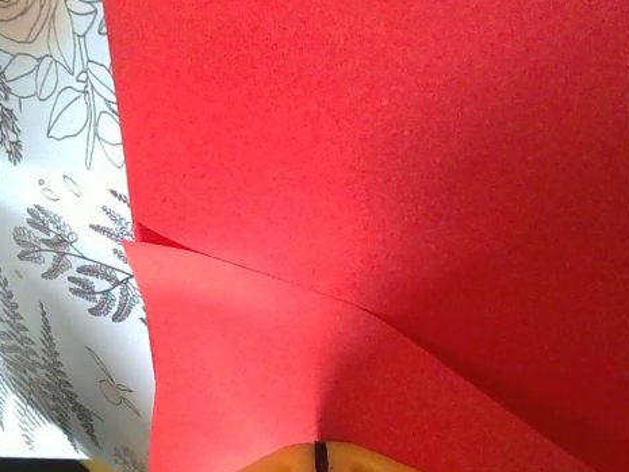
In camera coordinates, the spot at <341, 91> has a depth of 0.06 m.
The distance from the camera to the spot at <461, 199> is 0.06 m.
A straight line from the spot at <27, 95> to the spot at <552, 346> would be 0.10 m long.
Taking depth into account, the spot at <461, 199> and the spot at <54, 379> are 0.14 m apart.
